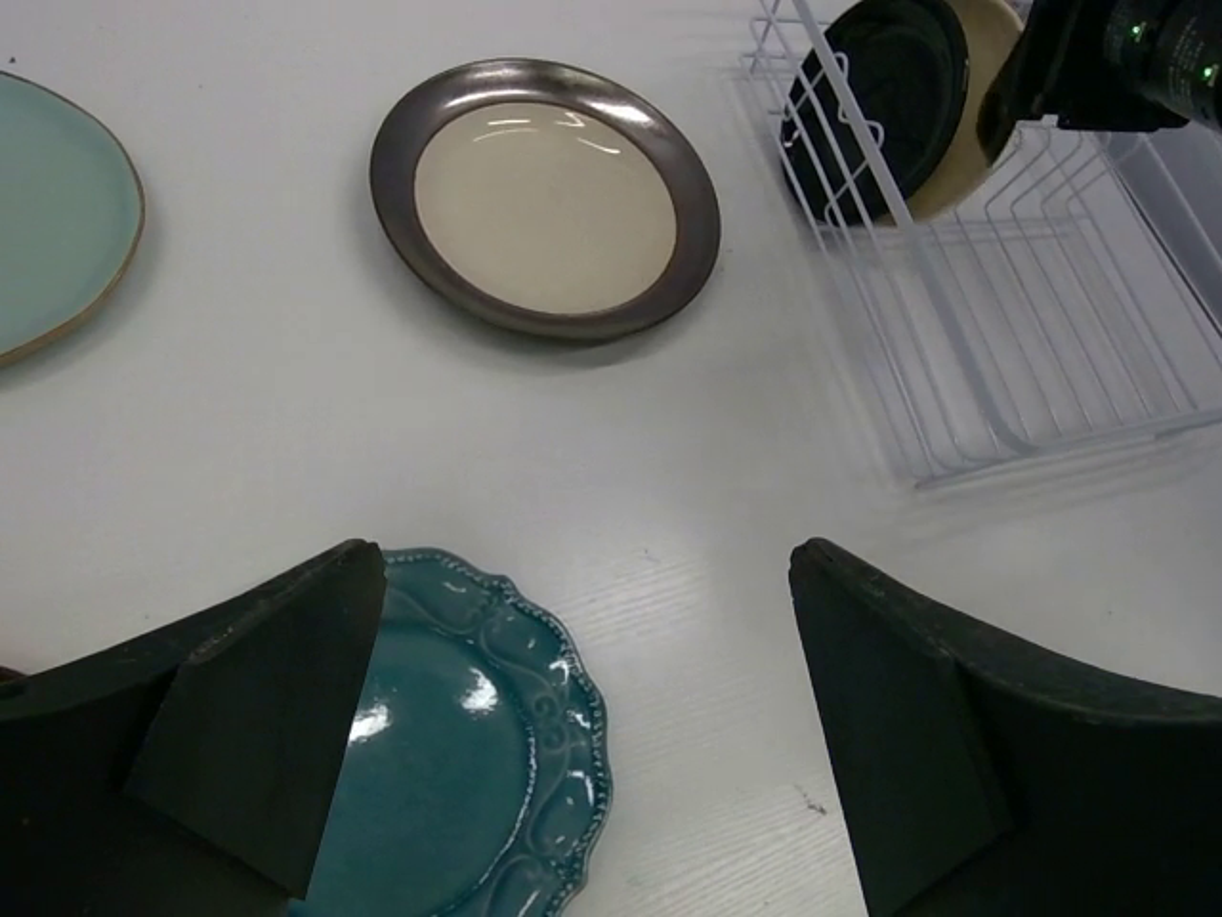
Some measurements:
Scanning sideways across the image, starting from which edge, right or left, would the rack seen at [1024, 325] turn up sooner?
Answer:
right
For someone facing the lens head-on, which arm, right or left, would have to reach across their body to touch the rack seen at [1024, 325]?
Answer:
right
